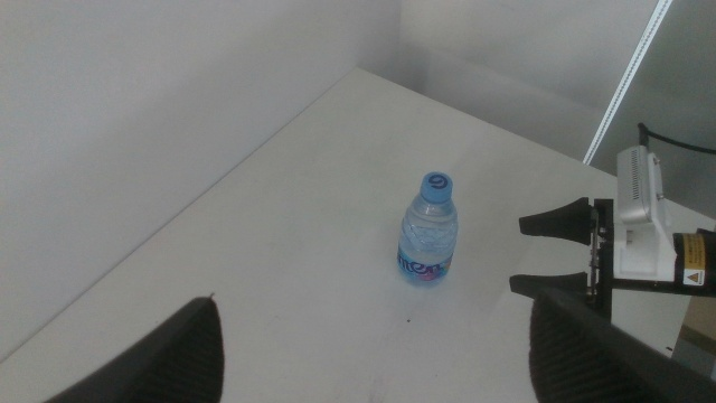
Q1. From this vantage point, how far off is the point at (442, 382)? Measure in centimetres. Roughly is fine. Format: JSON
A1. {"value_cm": 55}

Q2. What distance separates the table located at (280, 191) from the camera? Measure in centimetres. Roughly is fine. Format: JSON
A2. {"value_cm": 73}

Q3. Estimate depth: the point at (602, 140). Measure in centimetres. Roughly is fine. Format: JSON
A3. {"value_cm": 93}

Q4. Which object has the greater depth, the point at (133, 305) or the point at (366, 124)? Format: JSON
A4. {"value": "point at (366, 124)"}

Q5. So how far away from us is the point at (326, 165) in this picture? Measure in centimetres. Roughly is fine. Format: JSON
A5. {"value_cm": 76}

